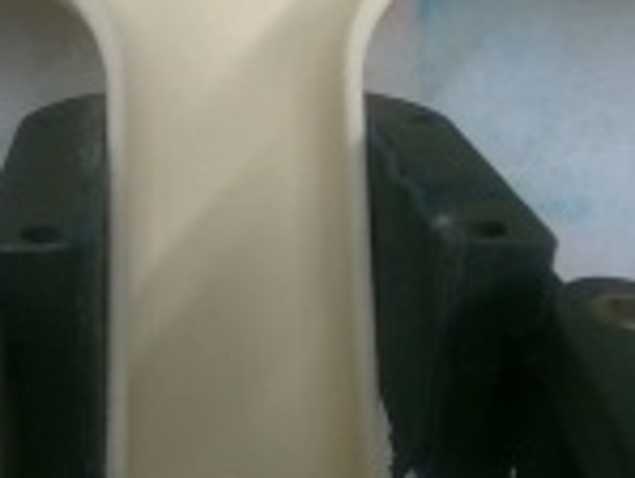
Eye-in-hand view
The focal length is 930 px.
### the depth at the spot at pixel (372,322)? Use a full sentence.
Looking through the camera, the spot at pixel (372,322) is about 0.096 m away.

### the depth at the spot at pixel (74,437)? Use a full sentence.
Looking through the camera, the spot at pixel (74,437) is about 0.074 m away.

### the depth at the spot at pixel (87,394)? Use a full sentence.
Looking through the camera, the spot at pixel (87,394) is about 0.073 m away.

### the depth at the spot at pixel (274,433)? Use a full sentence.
Looking through the camera, the spot at pixel (274,433) is about 0.100 m away.

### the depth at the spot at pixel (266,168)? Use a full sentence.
Looking through the camera, the spot at pixel (266,168) is about 0.102 m away.

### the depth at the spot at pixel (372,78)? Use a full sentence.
Looking through the camera, the spot at pixel (372,78) is about 0.106 m away.

